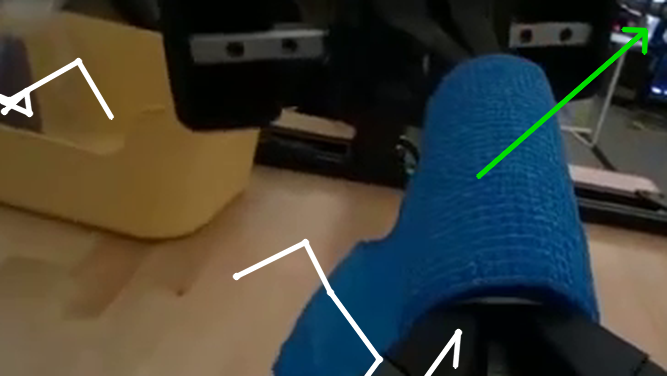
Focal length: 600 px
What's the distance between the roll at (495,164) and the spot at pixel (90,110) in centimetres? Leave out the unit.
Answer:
59.4
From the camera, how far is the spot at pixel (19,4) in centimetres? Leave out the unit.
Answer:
57.9
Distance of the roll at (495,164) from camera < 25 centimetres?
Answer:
Yes
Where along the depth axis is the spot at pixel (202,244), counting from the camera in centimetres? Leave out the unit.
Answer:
49.8
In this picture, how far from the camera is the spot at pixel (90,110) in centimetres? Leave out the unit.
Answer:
63.6
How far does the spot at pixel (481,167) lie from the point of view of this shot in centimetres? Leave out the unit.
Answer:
11.0
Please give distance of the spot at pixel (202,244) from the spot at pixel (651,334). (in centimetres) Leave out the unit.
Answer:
37.4
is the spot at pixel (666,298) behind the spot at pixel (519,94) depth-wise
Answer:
Yes
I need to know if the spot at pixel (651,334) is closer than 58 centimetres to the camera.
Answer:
Yes
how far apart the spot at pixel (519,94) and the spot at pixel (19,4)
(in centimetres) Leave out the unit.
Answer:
56.4
